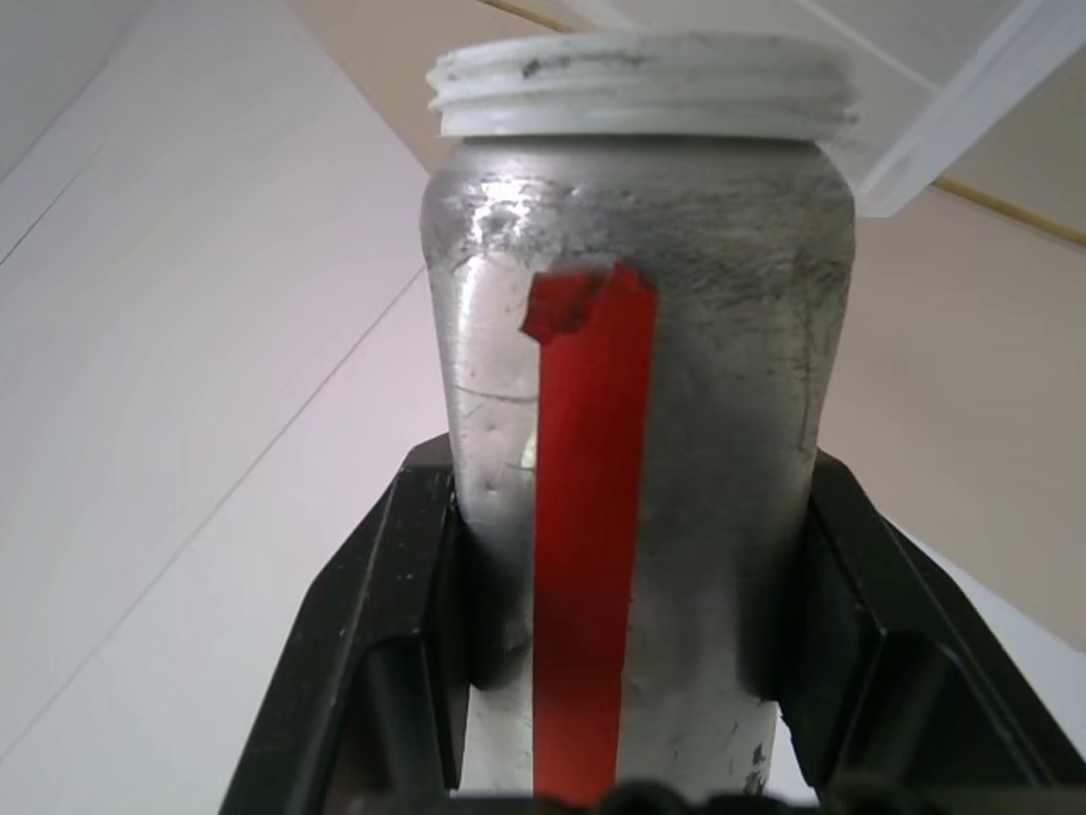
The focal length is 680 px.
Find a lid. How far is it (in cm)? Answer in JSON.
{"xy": [616, 84], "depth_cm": 5.7}
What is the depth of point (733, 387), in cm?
6.0
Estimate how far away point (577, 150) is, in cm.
5.9
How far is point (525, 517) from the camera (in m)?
0.067
